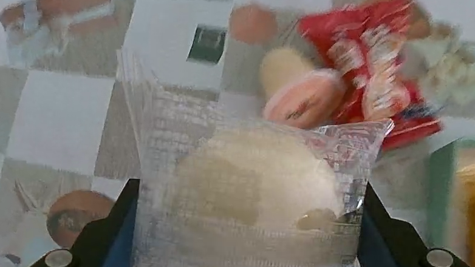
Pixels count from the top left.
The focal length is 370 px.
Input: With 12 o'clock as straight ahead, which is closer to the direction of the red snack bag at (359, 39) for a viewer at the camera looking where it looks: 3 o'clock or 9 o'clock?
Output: 3 o'clock
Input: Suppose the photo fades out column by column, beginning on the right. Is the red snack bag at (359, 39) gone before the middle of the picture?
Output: yes
